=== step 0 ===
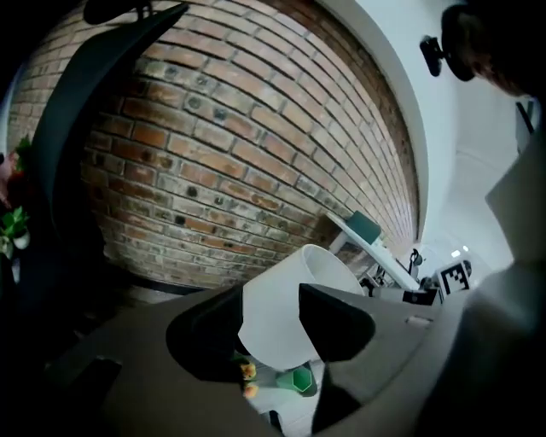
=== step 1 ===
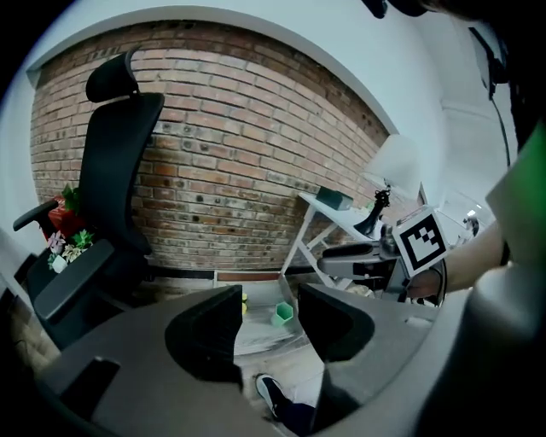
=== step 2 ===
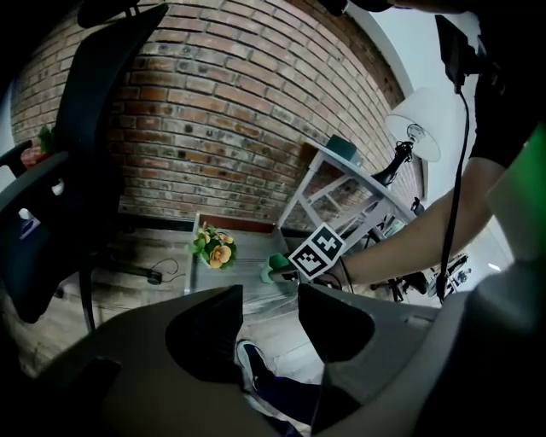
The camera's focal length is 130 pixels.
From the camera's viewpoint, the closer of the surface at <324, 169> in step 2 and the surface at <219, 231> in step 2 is the surface at <219, 231> in step 2.
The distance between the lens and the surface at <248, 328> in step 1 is 38.3 centimeters.
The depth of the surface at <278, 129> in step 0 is 34.0 centimeters.
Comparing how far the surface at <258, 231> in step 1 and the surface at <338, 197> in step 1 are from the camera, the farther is the surface at <258, 231> in step 1.
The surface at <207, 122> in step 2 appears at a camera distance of 41.2 centimeters.
